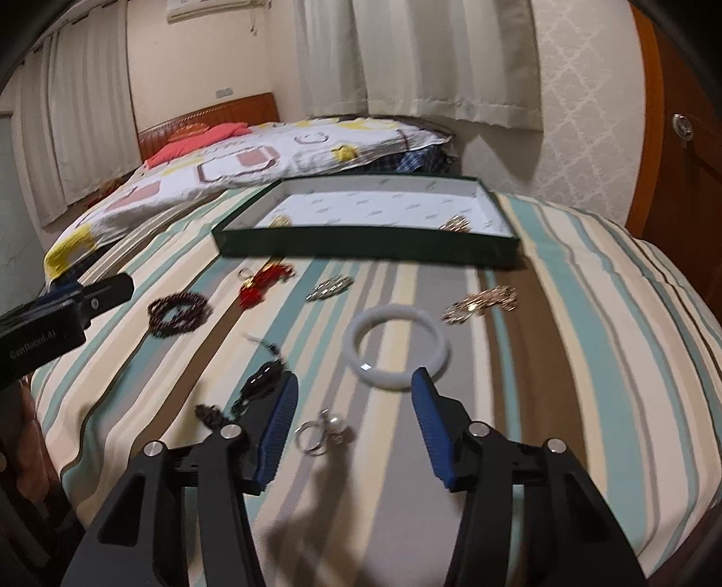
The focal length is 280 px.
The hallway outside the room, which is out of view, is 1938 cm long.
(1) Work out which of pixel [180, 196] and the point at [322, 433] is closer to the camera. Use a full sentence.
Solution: Between pixel [180, 196] and the point at [322, 433], the one closer to the camera is the point at [322, 433].
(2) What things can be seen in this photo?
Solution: A shallow box, a pale ring-shaped bangle, several small pieces of jewelry, a bed, curtains, a door and a black gripper with blue pads are in view.
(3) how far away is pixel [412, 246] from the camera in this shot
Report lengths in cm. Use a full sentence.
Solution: Pixel [412, 246] sits 24.8 cm from the camera.
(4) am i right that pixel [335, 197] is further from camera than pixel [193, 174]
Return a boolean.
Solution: False
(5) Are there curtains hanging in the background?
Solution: Yes, there are.
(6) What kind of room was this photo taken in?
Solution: A bedroom
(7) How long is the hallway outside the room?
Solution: The hallway outside the room is 1938 cm long.
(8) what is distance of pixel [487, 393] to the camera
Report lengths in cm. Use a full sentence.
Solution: Pixel [487, 393] lies at roughly 14.9 cm from the camera.
